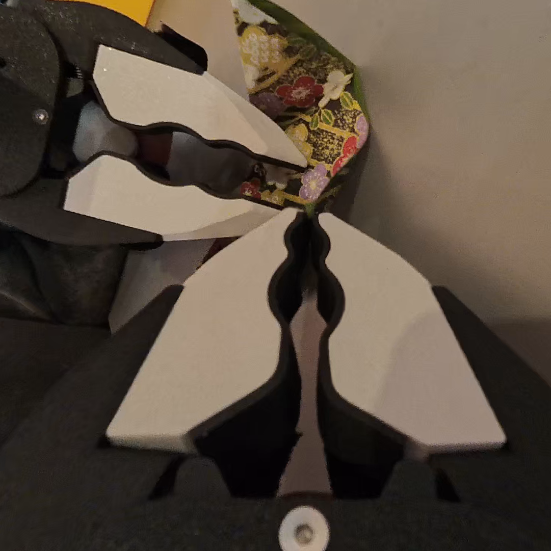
Input: Under 400 millimetres from the camera, the surface at (88, 135)? Answer yes or no.
Output: yes
Input: what depth is the surface at (34, 333) at
Output: 316 millimetres or so.
Input: From where this photo was taken, how far away is the surface at (351, 218)?
Output: The depth is 160 millimetres.
Input: Compare the surface at (63, 253) with the surface at (130, 413): which one is closer to the camera?
Output: Closer: the surface at (130, 413)
Input: How much is the distance from the surface at (351, 218) to the surface at (208, 339)?
Output: Roughly 96 millimetres in a straight line.
Input: In this image, is the surface at (208, 339) over 100 millimetres away from the camera? Answer yes or no.
Output: no
Input: How far back from the lens is the surface at (209, 350)?
Output: About 80 millimetres from the camera.
